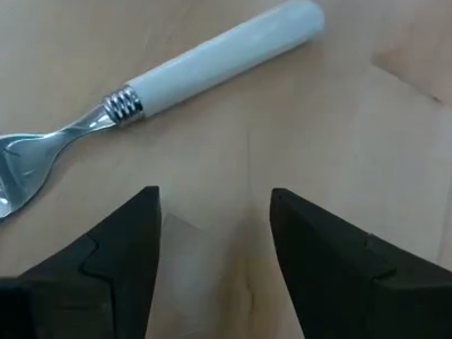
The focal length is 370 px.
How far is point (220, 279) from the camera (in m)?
0.108
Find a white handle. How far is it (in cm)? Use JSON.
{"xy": [286, 26], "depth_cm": 13.6}
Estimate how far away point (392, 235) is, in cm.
12.4
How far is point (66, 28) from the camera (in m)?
0.128
